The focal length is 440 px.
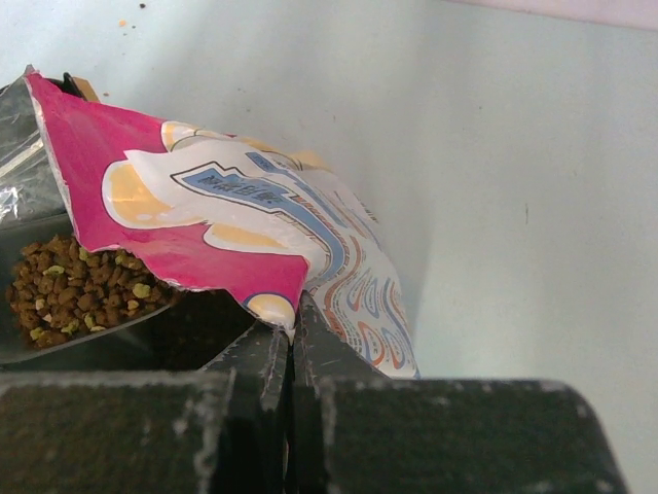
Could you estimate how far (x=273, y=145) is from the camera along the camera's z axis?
51.3 centimetres

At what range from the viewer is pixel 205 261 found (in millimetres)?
122

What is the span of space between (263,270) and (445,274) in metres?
0.364

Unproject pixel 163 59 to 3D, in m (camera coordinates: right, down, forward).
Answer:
(-0.215, -0.245, 0.559)

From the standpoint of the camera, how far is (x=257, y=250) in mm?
133

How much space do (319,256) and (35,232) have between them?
12.3 centimetres

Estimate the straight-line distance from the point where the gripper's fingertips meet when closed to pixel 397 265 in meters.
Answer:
0.324

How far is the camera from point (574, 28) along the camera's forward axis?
61.3 cm

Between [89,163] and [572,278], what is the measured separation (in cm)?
46.5

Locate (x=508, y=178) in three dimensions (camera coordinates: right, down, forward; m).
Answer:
(0.199, -0.077, 0.512)

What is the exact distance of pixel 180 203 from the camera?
0.141 meters

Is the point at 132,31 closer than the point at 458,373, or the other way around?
the point at 458,373

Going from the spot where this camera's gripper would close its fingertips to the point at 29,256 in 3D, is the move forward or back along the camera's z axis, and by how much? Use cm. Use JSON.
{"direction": "forward", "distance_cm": 3.0}

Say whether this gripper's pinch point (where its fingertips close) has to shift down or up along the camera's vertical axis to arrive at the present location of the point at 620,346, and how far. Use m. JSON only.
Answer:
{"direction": "down", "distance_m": 0.077}

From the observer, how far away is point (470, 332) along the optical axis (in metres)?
0.439

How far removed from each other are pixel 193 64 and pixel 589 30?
52.5 cm

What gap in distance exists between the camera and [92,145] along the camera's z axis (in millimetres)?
147

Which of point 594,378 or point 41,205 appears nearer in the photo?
point 41,205

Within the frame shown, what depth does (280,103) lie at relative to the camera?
0.538 metres

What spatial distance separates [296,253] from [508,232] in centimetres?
40.0

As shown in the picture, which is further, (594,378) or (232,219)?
(594,378)

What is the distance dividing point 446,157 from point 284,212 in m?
0.406

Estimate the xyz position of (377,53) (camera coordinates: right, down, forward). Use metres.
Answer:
(0.062, -0.251, 0.579)

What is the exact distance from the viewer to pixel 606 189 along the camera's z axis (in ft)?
1.683

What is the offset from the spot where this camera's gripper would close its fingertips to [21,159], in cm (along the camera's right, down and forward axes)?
(-10.8, -5.2, 1.4)

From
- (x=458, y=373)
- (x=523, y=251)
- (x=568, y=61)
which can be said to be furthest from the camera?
(x=568, y=61)

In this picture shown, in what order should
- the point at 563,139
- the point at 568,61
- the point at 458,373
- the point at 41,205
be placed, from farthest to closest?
the point at 568,61 > the point at 563,139 > the point at 458,373 > the point at 41,205
